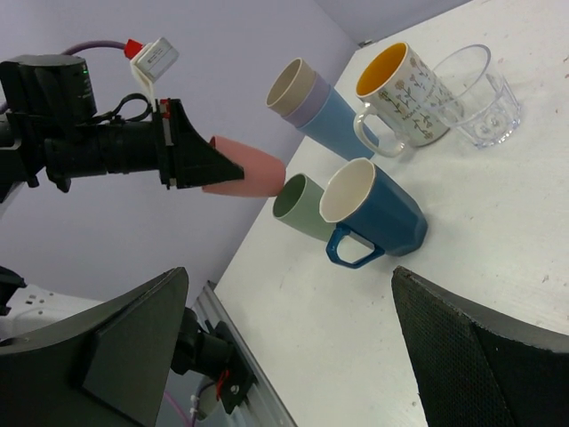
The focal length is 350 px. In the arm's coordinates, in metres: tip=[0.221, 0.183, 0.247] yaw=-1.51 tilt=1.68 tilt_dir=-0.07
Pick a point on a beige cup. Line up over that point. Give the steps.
Beige cup: at (293, 84)
Where the gripper would land: (539, 404)
Error right in the picture ≈ -0.049 m
Error up in the picture ≈ 0.396 m
Picture right, in the arm's axes = (cos(yaw), sin(yaw)) = (cos(-1.51), sin(-1.51)) = (0.061, -0.998)
Picture up, in the arm's axes = (-sin(yaw), cos(yaw)) = (0.998, 0.061)
Move = error right · picture right + error up · picture up = -0.049 · (0.061, -0.998) + 0.396 · (0.998, 0.061) = (0.392, 0.073) m
New position = tip + move = (0.221, 0.183) + (0.392, 0.073) = (0.613, 0.256) m
Distance to move = √(0.392² + 0.073²) = 0.399 m
Already lined up (within 0.02 m)? 0.399 ≥ 0.02, so no
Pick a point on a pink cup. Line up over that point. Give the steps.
Pink cup: at (265, 171)
Where the gripper would land: (539, 404)
Error right in the picture ≈ -0.133 m
Error up in the picture ≈ 0.294 m
Picture right, in the arm's axes = (cos(yaw), sin(yaw)) = (cos(-1.51), sin(-1.51)) = (0.061, -0.998)
Picture up, in the arm's axes = (-sin(yaw), cos(yaw)) = (0.998, 0.061)
Move = error right · picture right + error up · picture up = -0.133 · (0.061, -0.998) + 0.294 · (0.998, 0.061) = (0.285, 0.151) m
New position = tip + move = (0.221, 0.183) + (0.285, 0.151) = (0.506, 0.334) m
Distance to move = √(0.285² + 0.151²) = 0.323 m
Already lined up (within 0.02 m)? 0.323 ≥ 0.02, so no
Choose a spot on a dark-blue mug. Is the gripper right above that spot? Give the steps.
Dark-blue mug: at (370, 209)
Where the gripper would land: (539, 404)
Error right in the picture ≈ -0.034 m
Error up in the picture ≈ 0.172 m
Picture right, in the arm's axes = (cos(yaw), sin(yaw)) = (cos(-1.51), sin(-1.51)) = (0.061, -0.998)
Picture up, in the arm's axes = (-sin(yaw), cos(yaw)) = (0.998, 0.061)
Move = error right · picture right + error up · picture up = -0.034 · (0.061, -0.998) + 0.172 · (0.998, 0.061) = (0.170, 0.044) m
New position = tip + move = (0.221, 0.183) + (0.170, 0.044) = (0.391, 0.227) m
Distance to move = √(0.170² + 0.044²) = 0.176 m
Lined up (within 0.02 m)? 0.176 ≥ 0.02, so no
